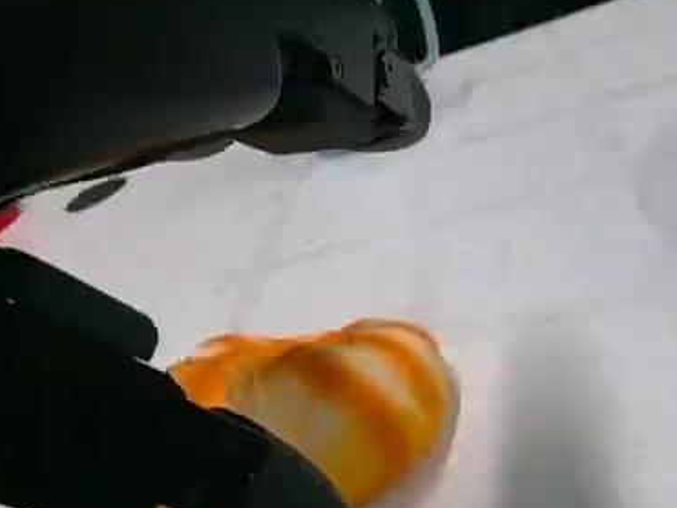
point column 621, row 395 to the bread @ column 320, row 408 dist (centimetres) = 9.4
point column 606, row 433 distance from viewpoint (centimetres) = 21.1
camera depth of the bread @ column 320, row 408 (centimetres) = 19.8
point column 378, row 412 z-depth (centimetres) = 20.2
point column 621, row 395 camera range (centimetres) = 22.2
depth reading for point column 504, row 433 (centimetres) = 22.4
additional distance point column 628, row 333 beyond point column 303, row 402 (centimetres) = 4.6
